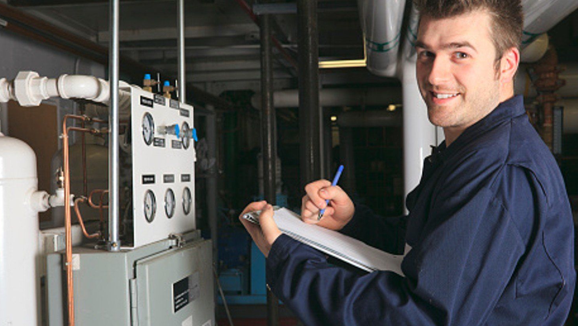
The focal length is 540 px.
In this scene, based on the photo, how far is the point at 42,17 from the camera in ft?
16.3

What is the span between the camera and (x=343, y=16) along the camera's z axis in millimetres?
5220

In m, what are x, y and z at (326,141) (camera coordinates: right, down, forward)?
(0.51, -0.29, 7.48)

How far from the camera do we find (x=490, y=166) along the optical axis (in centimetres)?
93

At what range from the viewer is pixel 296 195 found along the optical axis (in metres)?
8.23

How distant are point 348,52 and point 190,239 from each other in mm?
4809

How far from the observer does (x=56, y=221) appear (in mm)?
2781

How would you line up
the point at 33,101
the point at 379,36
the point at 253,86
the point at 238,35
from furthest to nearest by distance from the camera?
1. the point at 253,86
2. the point at 238,35
3. the point at 379,36
4. the point at 33,101

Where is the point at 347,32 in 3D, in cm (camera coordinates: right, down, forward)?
(63, -139, 578)

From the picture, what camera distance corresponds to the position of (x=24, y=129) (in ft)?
14.3

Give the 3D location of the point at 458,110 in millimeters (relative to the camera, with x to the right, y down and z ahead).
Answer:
(332, -102, 1060)

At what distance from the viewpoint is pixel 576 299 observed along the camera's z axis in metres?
4.01

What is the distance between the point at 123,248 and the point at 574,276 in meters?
1.26

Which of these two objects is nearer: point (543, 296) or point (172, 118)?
point (543, 296)

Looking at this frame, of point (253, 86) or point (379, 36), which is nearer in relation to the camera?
point (379, 36)

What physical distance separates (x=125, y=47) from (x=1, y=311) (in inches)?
172

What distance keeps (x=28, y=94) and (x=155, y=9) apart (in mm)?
3249

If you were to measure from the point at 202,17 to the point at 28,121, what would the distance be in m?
1.80

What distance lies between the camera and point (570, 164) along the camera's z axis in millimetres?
5696

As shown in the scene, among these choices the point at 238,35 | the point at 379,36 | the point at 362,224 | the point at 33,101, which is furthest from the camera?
the point at 238,35

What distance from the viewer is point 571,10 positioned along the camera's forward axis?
2.19m

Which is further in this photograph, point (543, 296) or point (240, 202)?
point (240, 202)

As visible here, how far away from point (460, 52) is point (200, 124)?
727 centimetres
